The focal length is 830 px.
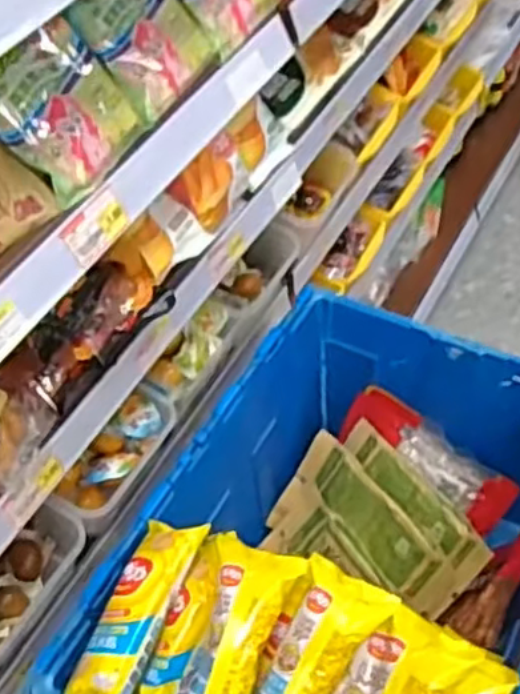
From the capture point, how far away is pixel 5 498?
2.288ft

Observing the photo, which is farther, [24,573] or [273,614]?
[24,573]

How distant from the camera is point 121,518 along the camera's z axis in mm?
910

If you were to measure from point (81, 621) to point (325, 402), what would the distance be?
50.6 centimetres

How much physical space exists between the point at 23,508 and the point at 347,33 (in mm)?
741

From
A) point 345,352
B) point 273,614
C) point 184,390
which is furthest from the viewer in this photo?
point 345,352

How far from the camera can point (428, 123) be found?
1.616 m

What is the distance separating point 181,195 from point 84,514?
13.58 inches

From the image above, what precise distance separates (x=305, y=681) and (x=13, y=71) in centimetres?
54.9

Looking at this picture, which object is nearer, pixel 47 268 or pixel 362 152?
pixel 47 268

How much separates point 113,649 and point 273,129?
0.595m

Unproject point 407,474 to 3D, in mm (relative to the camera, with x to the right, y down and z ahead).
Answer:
(188, 164, 1042)

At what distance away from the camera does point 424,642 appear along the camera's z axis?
26.66 inches

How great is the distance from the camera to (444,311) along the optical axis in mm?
2025

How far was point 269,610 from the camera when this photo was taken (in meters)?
0.708

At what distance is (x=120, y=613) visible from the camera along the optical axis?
73.4 cm

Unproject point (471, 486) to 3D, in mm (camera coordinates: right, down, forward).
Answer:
(273, 182, 1059)

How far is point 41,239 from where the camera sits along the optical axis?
2.166ft

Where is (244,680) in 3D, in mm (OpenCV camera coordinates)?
(-14, 281, 682)

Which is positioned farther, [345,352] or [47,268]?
[345,352]

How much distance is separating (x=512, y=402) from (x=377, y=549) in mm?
245

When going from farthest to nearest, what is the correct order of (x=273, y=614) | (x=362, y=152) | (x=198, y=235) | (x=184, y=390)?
(x=362, y=152) > (x=184, y=390) > (x=198, y=235) > (x=273, y=614)

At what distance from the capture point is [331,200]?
1.204 m
